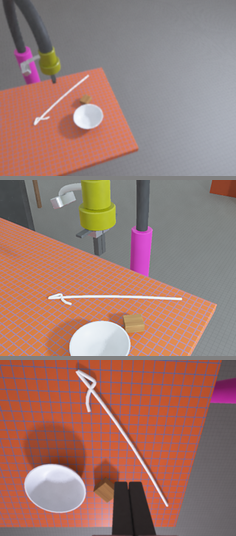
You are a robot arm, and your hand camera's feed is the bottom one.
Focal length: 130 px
Should the end effector go left or right so it's aligned with the bowl?

left

The gripper needs to line up with the block; what side-to-side move does that take, in centimeters? Digits only. Use signs: + is right.

-4.1

From the fingertips, how far forward (along the gripper axis) is the block, in centimeters? Digits only.

13.2

